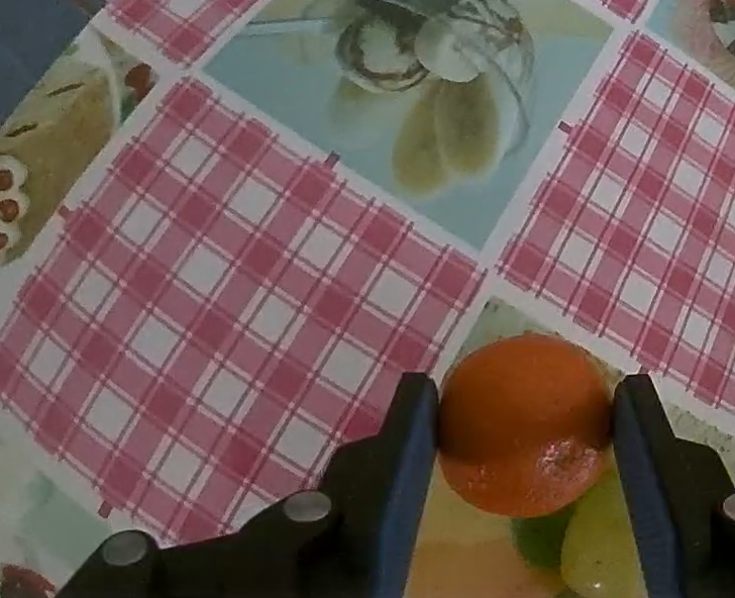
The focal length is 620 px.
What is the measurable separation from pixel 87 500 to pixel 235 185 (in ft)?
0.352

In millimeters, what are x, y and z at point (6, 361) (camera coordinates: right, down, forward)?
(-116, 22, 172)

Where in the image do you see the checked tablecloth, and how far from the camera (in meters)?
[266,244], 0.188 meters

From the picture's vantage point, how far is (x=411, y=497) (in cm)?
9.2

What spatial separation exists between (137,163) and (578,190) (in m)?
0.149

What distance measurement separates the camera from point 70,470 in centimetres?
16.8

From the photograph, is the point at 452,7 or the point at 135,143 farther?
the point at 452,7

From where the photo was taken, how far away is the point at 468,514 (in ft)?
0.576

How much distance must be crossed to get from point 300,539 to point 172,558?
0.062 ft

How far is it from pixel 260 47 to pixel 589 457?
0.169 m

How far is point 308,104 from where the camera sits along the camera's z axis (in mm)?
199

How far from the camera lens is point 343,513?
8.0 cm

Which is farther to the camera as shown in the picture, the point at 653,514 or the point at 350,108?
the point at 350,108

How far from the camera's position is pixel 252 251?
18.7 cm

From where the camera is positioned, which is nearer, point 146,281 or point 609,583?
point 609,583

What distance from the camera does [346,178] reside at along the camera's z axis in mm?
194

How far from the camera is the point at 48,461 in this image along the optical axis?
16.7 cm

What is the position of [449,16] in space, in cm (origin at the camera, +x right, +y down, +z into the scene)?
(2.7, -10.4, 21.1)
